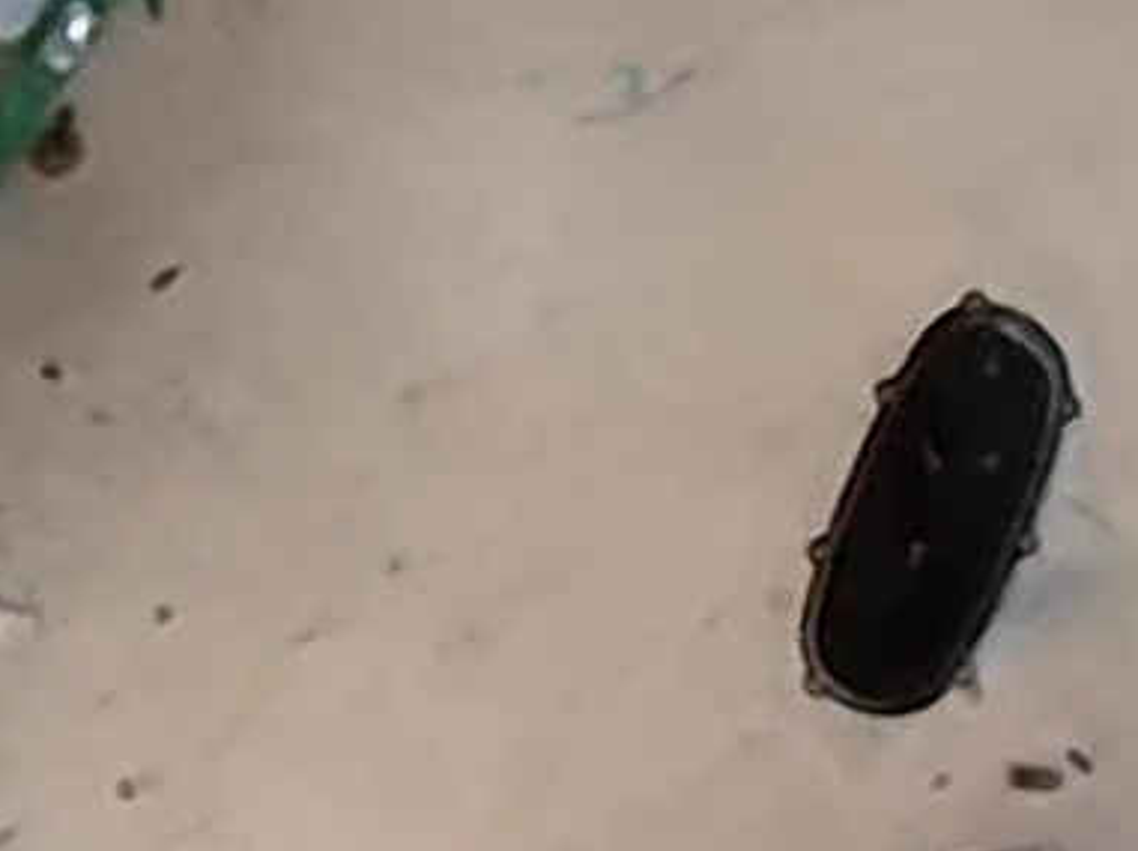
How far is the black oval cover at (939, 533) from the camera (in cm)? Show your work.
Edges: (1023, 311), (855, 715)
Actual span ~ 13.3 cm
Span in the image = sqrt((1023 - 855)**2 + (715 - 311)**2) = 438 px
Focal length ~ 2400 px
Depth = focal length * actual span / span in the image = 2400 * 13.3 / 438 = 72.9 cm
